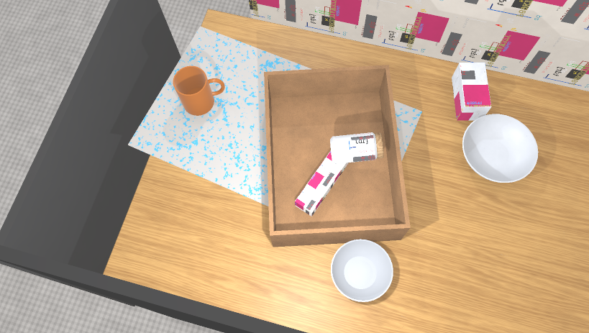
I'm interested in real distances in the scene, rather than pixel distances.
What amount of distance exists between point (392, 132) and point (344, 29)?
81.2 centimetres

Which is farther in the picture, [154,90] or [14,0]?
[14,0]

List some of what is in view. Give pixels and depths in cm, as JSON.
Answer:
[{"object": "box", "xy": [319, 185], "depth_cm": 123.2}, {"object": "bowl", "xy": [362, 270], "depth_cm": 119.8}, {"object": "mug", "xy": [193, 84], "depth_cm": 135.4}]

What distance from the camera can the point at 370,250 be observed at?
3.935ft

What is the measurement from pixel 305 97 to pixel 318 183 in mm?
254

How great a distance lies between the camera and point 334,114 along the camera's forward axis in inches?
52.71

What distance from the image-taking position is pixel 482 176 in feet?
4.02

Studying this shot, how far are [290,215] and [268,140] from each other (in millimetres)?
192

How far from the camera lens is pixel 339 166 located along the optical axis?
49.13 inches

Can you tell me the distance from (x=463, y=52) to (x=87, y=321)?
1.68 meters

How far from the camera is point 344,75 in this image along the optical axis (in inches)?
49.96

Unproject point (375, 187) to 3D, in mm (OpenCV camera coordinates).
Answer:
(197, 51, 1268)

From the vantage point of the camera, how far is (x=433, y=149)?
130.3 centimetres

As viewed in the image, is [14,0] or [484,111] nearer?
[484,111]

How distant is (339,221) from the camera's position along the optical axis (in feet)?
4.07

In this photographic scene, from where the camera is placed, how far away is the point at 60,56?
92.21 inches

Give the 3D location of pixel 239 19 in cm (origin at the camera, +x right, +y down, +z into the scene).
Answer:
(-15.2, -41.0, 145.2)

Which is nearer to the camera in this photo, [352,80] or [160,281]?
[160,281]
